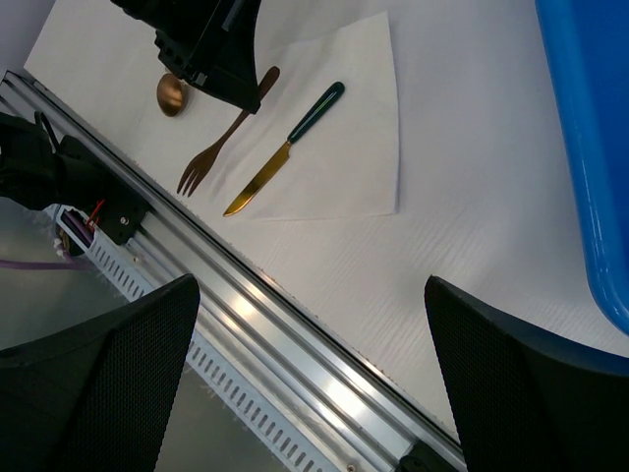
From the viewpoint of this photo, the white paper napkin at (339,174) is 16in away.
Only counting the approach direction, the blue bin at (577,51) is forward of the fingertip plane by 5in.
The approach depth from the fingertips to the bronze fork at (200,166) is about 11in.
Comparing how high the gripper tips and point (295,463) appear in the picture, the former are higher.
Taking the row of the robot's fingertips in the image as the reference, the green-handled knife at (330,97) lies above it.
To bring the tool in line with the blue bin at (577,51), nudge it right.
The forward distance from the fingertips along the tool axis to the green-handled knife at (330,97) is 11in.
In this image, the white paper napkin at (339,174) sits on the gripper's right.
